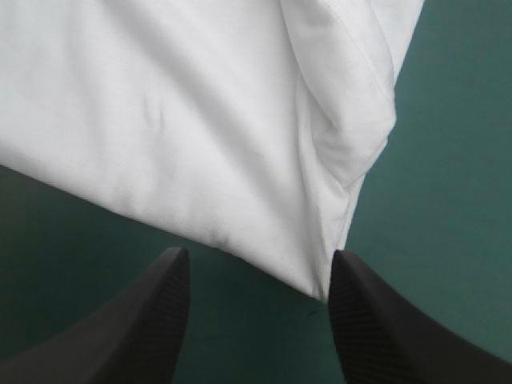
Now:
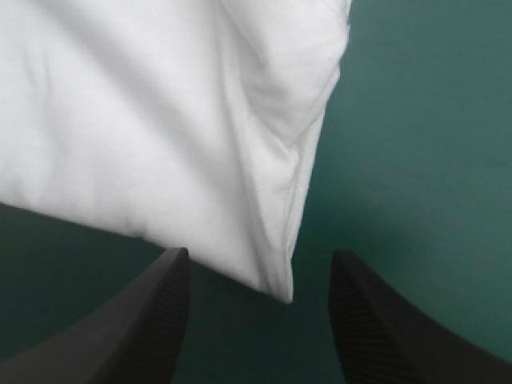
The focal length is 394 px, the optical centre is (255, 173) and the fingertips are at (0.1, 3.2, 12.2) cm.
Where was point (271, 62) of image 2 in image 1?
[343, 128]
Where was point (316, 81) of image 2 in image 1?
[372, 144]
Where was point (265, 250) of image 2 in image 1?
[322, 263]
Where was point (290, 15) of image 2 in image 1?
[360, 99]
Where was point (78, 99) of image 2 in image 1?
[184, 138]
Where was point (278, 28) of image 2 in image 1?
[350, 106]
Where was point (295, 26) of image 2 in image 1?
[363, 106]
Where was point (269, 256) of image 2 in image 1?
[325, 267]
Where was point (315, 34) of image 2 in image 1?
[375, 113]
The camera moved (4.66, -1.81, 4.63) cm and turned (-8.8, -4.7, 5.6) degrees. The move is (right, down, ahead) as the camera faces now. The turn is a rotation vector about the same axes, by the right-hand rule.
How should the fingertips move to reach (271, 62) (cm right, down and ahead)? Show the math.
Match in image 1: (343, 128)
Lens distortion: small
With the camera's turn undone = (343, 128) rotated by (8.8, 4.7, -5.6) degrees = (373, 53)
Shift in x = 373 − 271 = 102 px
Pixels from centre = 373 − 255 = 118 px
Depth = (focal length × move right − pixels from centre × move ahead) / shift = (394 × 4.66 − 118 × 4.63) / 102 = (1836.04 − 546.34) / 102 = 1289.7 / 102 = 12.6 cm
Right of the camera = (x − centre x) × depth / focal length = (271 − 255) × 12.6 / 394 = 0.5 cm
Down from the camera = (y − centre y) × depth / focal length = (62 − 173) × 12.6 / 394 = -3.5 cm
From the fingertips = (right, down, depth) − fingertips = (0.5, -3.5, 12.6) − (0.1, 3.2, 12.2) = (0.4, -6.7, 0.4) cm
Between the fingers? no
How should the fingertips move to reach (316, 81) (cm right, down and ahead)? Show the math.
Match in image 1: (372, 144)
Lens distortion: small
With the camera's turn undone = (372, 144) rotated by (8.8, 4.7, -5.6) degrees = (405, 67)
Shift in x = 405 − 316 = 89 px
Pixels from centre = 405 − 255 = 150 px
Depth = (focal length × move right − pixels from centre × move ahead) / shift = (394 × 4.66 − 150 × 4.63) / 89 = (1836.04 − 694.5) / 89 = 1141.54 / 89 = 12.8 cm
Right of the camera = (x − centre x) × depth / focal length = (316 − 255) × 12.8 / 394 = 2.0 cm
Down from the camera = (y − centre y) × depth / focal length = (81 − 173) × 12.8 / 394 = -3.0 cm
From the fingertips = (right, down, depth) − fingertips = (2.0, -3.0, 12.8) − (0.1, 3.2, 12.2) = (1.9, -6.2, 0.6) cm
Between the fingers? no
